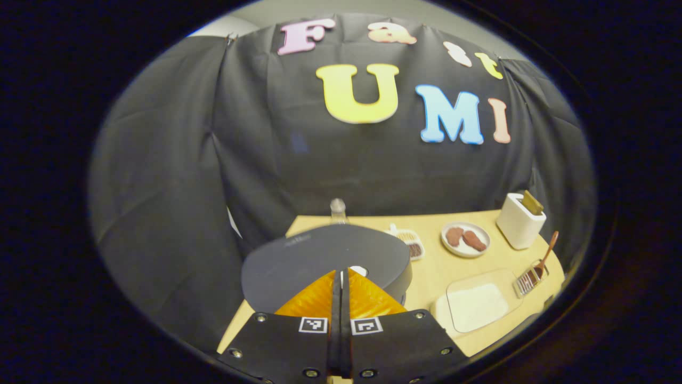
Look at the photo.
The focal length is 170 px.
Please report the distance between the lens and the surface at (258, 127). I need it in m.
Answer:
0.655
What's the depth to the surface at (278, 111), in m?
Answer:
0.629
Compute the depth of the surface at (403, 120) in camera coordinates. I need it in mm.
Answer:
633
